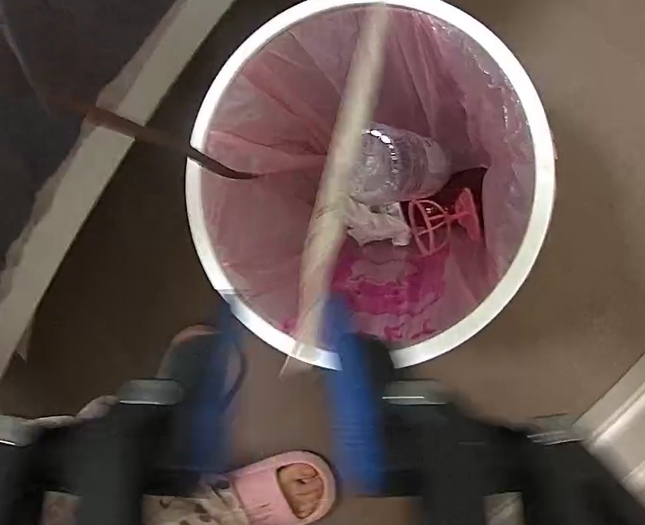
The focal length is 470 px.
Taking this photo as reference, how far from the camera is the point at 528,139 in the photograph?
282 mm

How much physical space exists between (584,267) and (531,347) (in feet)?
0.387

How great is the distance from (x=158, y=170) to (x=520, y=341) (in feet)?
1.892

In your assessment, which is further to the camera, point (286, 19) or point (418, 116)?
point (418, 116)

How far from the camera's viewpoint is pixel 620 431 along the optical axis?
37.4 centimetres

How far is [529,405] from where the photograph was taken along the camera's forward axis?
0.558m

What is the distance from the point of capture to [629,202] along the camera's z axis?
0.480 meters

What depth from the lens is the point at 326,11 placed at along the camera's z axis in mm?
305

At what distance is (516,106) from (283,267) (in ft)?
0.698

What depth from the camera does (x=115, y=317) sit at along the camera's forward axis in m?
0.755

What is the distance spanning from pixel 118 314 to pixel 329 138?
1.723ft

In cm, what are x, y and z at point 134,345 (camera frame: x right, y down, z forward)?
(-31.5, 14.9, 74.7)

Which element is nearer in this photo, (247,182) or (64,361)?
(247,182)

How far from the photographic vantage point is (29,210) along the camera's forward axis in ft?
1.171

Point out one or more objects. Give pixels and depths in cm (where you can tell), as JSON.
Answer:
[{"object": "brown strap", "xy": [136, 132]}, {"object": "plastic bottle", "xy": [403, 160]}, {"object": "pink liner", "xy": [509, 159], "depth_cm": 33.1}]

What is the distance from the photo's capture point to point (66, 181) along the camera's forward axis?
37.5 cm

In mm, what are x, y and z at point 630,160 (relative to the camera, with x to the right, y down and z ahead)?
(376, -106, 471)

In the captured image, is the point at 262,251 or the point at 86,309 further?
the point at 86,309
